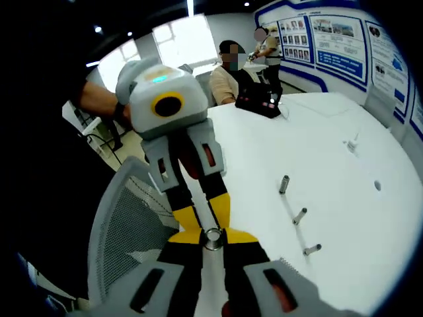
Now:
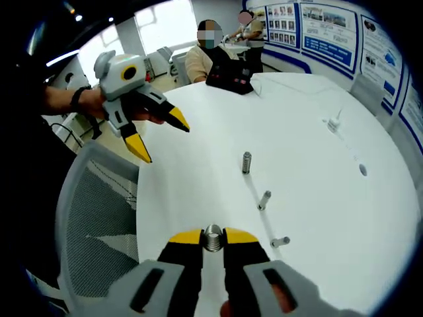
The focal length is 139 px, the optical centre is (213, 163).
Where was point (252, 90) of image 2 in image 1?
[279, 113]
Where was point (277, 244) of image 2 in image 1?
[308, 252]
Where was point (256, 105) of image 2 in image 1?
[284, 129]
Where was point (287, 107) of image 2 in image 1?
[311, 130]
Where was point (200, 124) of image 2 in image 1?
[235, 148]
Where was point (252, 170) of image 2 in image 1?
[287, 191]
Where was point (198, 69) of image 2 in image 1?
[225, 90]
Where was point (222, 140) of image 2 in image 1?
[258, 164]
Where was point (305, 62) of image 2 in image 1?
[320, 77]
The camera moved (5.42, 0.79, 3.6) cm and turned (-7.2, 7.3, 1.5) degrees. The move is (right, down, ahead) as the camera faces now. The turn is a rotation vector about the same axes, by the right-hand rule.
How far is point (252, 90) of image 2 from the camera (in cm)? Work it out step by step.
Same point in image 1: (279, 113)
Lens distortion: too large to triangulate
Estimated depth ≈ 48.6 cm
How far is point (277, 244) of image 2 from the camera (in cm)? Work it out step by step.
Same point in image 1: (308, 252)
Lens distortion: too large to triangulate
Estimated depth ≈ 16.9 cm
